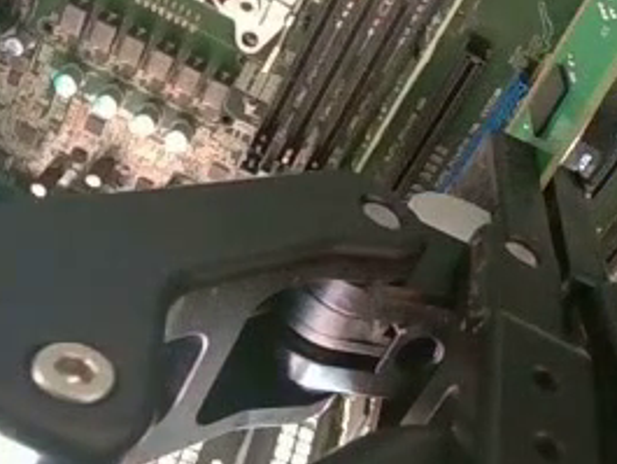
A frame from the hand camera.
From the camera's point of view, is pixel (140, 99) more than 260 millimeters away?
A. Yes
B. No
A. Yes
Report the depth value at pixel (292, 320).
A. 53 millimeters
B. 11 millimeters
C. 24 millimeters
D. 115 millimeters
D. 115 millimeters
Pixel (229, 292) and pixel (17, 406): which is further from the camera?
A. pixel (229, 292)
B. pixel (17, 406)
A. pixel (229, 292)
